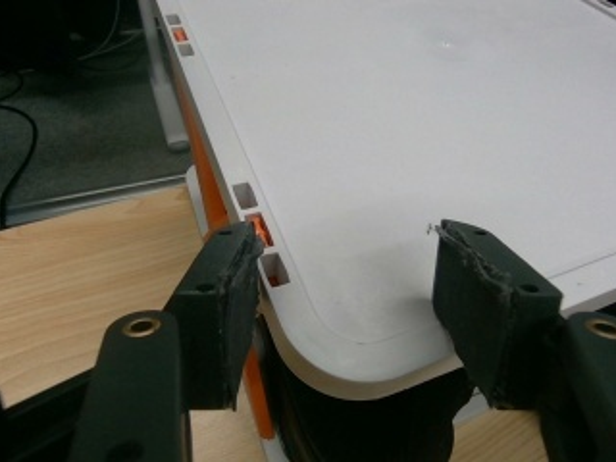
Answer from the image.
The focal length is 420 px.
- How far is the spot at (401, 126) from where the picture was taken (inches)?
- 6.1 in
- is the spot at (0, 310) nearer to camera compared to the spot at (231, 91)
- nope
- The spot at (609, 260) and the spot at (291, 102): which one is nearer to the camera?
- the spot at (609, 260)
